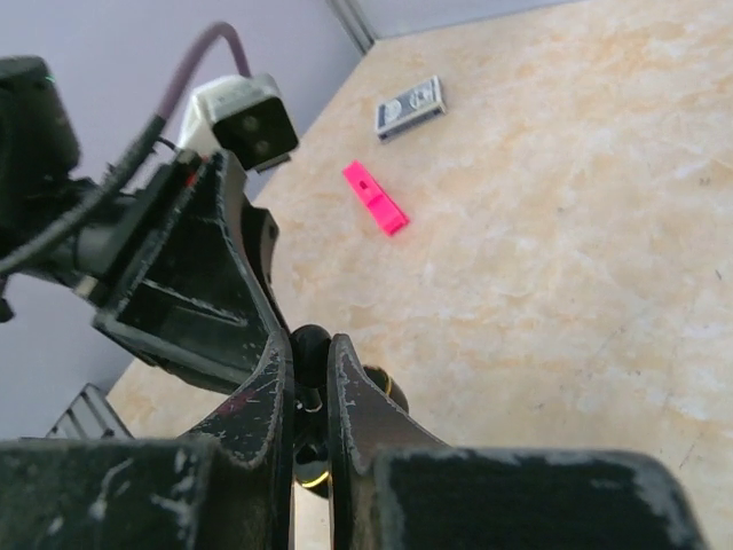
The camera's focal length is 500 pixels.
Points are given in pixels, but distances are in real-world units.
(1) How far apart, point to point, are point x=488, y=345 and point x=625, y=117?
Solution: 247 millimetres
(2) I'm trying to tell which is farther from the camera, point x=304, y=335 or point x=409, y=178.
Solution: Point x=409, y=178
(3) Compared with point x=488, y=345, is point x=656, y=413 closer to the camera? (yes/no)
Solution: Yes
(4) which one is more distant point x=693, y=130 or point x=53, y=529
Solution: Point x=693, y=130
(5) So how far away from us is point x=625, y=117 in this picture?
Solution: 459 millimetres
